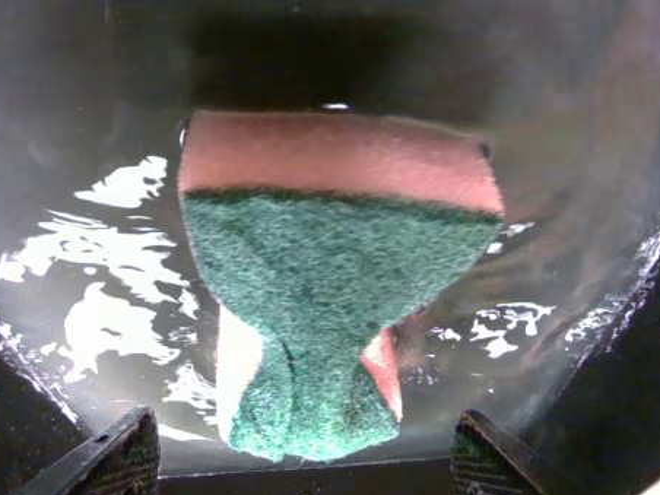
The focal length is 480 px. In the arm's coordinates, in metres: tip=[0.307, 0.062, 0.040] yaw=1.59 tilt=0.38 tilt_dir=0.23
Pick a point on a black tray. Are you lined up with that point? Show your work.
Black tray: pixel (15, 174)
Going straight down, the gripper lands at: (291, 285)
Gap right in the picture ≈ -0.054 m
Gap up in the picture ≈ 0.037 m
Picture right, in the arm's axes = (cos(yaw), sin(yaw)) = (cos(1.59), sin(1.59)) = (-0.019, 1.000)
Picture up, in the arm's axes = (-sin(yaw), cos(yaw)) = (-1.000, -0.019)
Move = gap right × picture right + gap up × picture up = -0.054 × (-0.019, 1.000) + 0.037 × (-1.000, -0.019) = (-0.036, -0.055) m
New position = tip + move = (0.307, 0.062) + (-0.036, -0.055) = (0.271, 0.007) m
Length of the move = √((-0.036)² + (-0.055)²) = 0.066 m
Lined up (within 0.02 m)? 0.066 ≥ 0.02, so no
